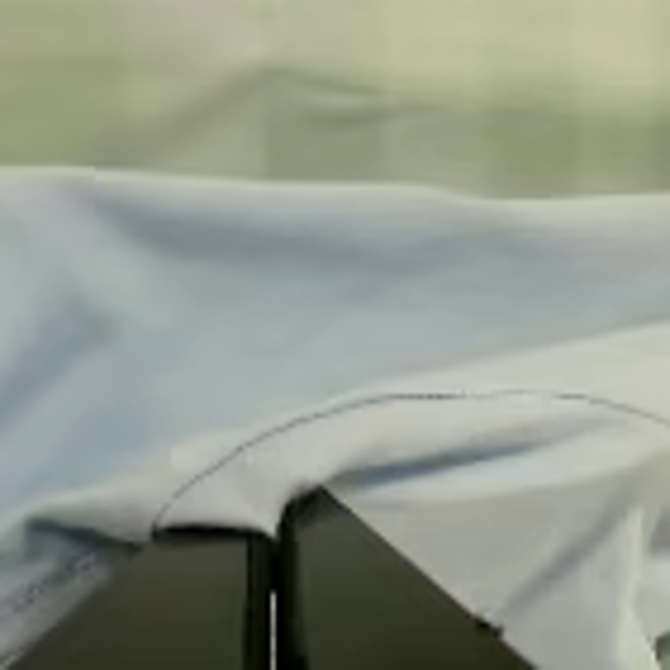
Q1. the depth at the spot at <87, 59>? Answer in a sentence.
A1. Relative to the camera, the spot at <87, 59> sits at a depth of 10.3 inches.

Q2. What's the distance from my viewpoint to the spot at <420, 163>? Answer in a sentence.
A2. Relative to the camera, the spot at <420, 163> sits at a depth of 12.7 inches.

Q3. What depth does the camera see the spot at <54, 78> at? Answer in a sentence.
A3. Seen from the camera, the spot at <54, 78> lies at a depth of 10.1 inches.

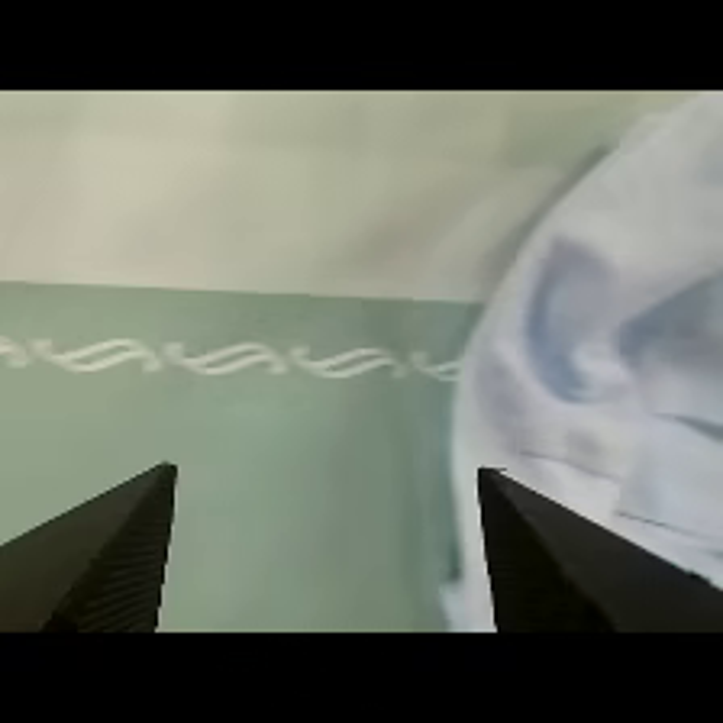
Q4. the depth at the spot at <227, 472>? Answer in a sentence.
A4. Relative to the camera, the spot at <227, 472> sits at a depth of 8.7 inches.

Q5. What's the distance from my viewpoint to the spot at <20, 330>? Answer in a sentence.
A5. Relative to the camera, the spot at <20, 330> sits at a depth of 8.2 inches.

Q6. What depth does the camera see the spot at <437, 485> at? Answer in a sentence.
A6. Seen from the camera, the spot at <437, 485> lies at a depth of 9.1 inches.

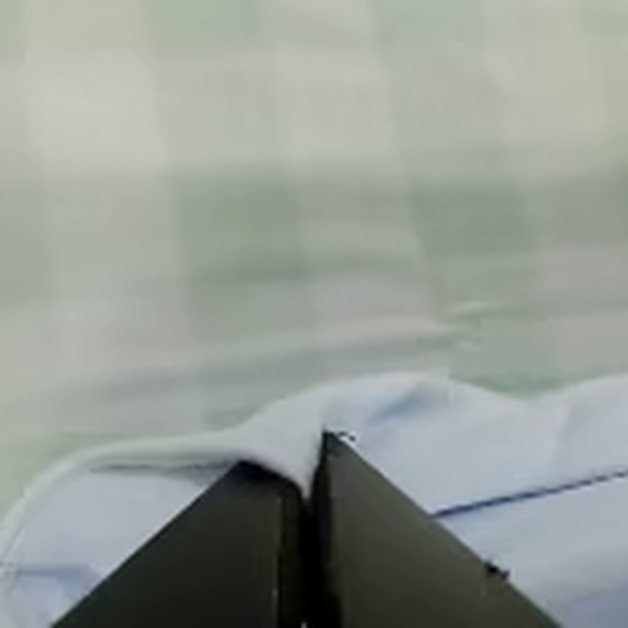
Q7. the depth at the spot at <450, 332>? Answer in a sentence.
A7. Relative to the camera, the spot at <450, 332> sits at a depth of 12.2 inches.

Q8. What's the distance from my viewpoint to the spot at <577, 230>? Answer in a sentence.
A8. Relative to the camera, the spot at <577, 230> sits at a depth of 12.9 inches.

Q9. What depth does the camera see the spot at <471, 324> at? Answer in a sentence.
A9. Seen from the camera, the spot at <471, 324> lies at a depth of 12.3 inches.

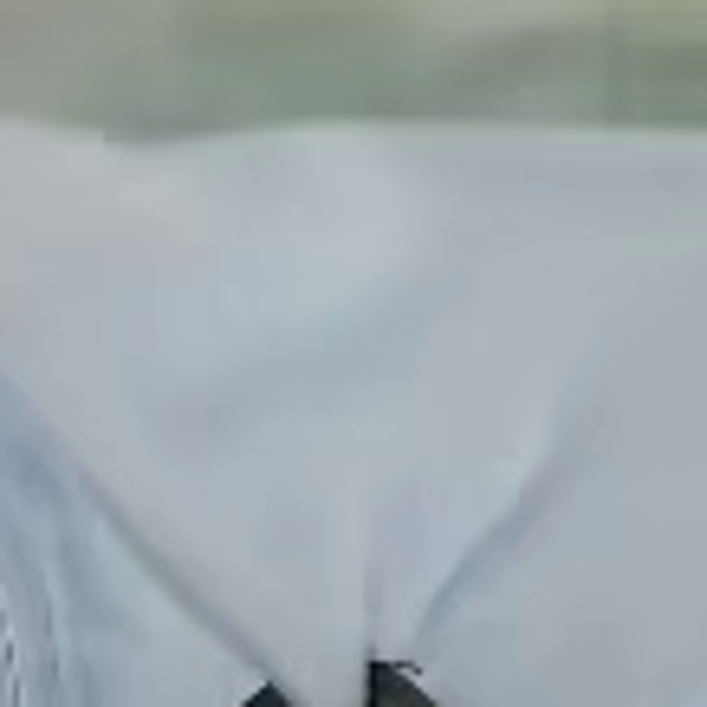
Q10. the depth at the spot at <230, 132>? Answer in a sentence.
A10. Relative to the camera, the spot at <230, 132> sits at a depth of 10.3 inches.

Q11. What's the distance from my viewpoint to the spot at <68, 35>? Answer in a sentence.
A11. Relative to the camera, the spot at <68, 35> sits at a depth of 10.0 inches.

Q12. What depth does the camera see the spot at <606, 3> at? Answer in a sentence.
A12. Seen from the camera, the spot at <606, 3> lies at a depth of 11.0 inches.

